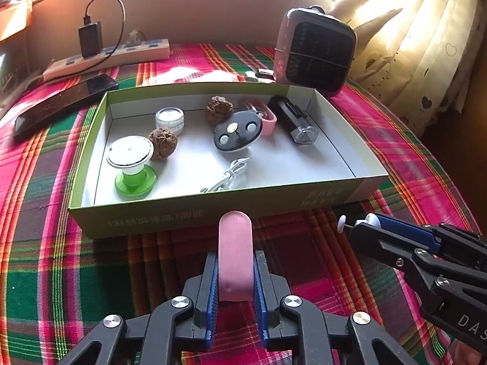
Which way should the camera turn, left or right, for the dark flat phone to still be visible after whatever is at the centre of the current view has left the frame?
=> left
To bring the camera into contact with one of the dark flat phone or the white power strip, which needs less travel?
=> the dark flat phone
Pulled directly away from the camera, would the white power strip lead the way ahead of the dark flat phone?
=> yes
